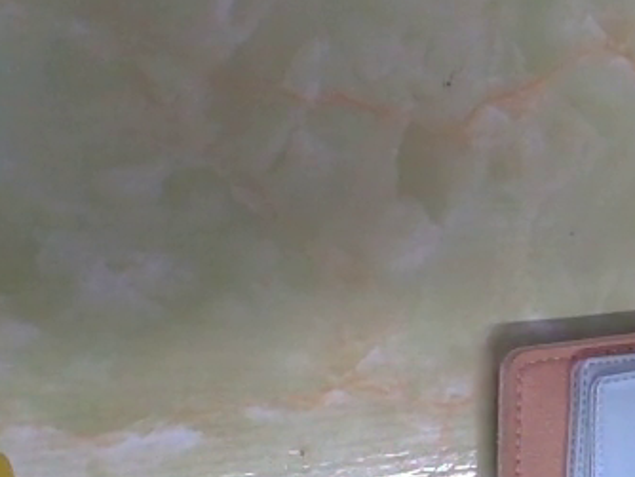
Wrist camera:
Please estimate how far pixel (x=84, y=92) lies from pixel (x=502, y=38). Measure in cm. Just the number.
8.4
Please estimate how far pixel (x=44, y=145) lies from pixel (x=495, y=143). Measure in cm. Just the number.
8.8
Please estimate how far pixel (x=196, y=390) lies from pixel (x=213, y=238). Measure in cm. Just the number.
2.9
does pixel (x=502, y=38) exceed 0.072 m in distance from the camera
yes
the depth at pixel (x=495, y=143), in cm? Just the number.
15.6
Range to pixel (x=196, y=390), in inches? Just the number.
5.7
